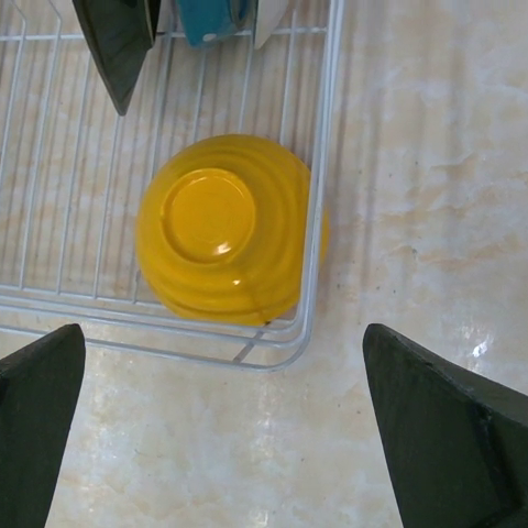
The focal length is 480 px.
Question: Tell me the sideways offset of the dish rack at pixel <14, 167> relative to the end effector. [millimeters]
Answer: 176 mm left

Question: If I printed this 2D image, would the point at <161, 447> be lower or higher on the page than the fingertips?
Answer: lower

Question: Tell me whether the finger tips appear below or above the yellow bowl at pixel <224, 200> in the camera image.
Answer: below

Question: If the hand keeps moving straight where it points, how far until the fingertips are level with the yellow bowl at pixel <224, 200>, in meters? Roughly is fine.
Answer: 0.12 m

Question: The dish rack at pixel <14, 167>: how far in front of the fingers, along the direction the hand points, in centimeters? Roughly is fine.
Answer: 23 cm

